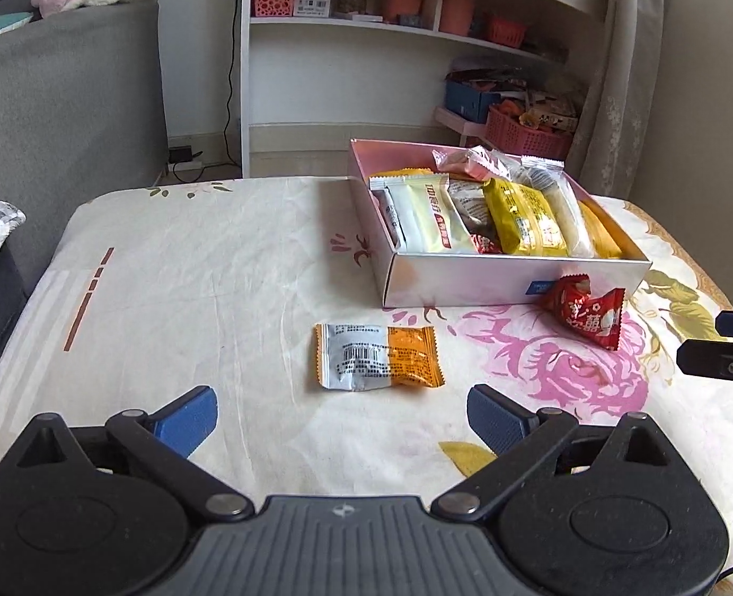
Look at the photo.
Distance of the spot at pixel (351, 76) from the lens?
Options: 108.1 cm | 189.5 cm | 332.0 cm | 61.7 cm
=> 108.1 cm
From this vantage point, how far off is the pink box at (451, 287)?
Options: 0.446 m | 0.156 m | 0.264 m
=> 0.264 m
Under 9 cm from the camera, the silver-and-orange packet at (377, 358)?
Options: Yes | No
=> No
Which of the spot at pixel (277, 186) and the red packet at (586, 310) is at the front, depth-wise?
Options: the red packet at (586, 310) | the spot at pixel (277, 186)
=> the red packet at (586, 310)
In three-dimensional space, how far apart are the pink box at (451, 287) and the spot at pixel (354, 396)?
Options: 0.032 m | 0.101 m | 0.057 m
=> 0.101 m
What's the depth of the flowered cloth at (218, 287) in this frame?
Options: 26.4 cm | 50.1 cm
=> 26.4 cm
